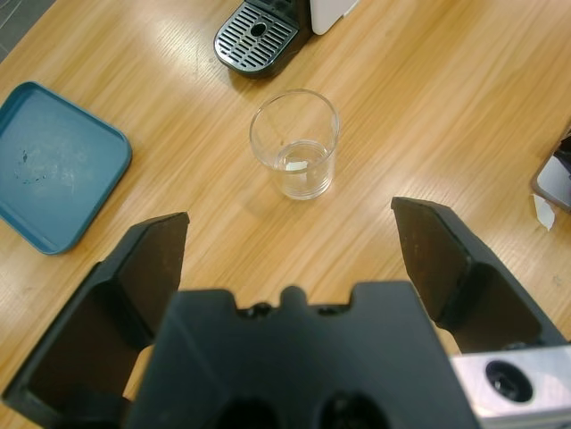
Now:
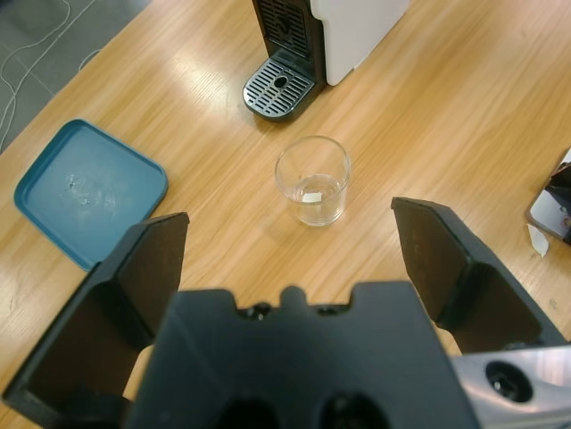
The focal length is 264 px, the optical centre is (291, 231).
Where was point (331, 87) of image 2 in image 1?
[317, 36]
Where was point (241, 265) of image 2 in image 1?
[218, 245]
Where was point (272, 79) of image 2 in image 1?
[248, 26]
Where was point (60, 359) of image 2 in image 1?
on the gripper
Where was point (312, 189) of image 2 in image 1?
[297, 158]
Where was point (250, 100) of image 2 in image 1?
[222, 52]
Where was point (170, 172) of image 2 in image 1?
[134, 140]
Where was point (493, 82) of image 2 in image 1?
[500, 34]
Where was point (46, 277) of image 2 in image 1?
[5, 261]
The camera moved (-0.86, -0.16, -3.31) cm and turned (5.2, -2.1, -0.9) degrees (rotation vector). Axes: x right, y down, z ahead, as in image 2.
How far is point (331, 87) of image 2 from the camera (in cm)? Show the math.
In image 1: (317, 36)
Lens distortion: small
With the camera's turn undone = (317, 36) rotated by (-5.2, 2.1, 0.9) degrees = (328, 71)
Disparity in y = 71 - 87 = -16 px
Pixels from centre = 71 - 231 = -160 px
Depth = (focal length * move down - pixels from centre * move ahead) / disparity = (264 * (-0.16) - (-160) * (-3.31)) / (-16) = (-42.24 - 529.6) / (-16) = -571.84 / (-16) = 35.7 cm
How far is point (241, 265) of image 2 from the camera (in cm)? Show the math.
In image 1: (218, 245)
Lens distortion: small
With the camera's turn undone = (218, 245) rotated by (-5.2, 2.1, 0.9) degrees = (227, 268)
Disparity in x = 227 - 241 = -14 px
Pixels from centre = 227 - 291 = -64 px
Depth = (focal length * move right - pixels from centre * move ahead) / disparity = (264 * (-0.86) - (-64) * (-3.31)) / (-14) = (-227.04 - 211.84) / (-14) = -438.88 / (-14) = 31.3 cm
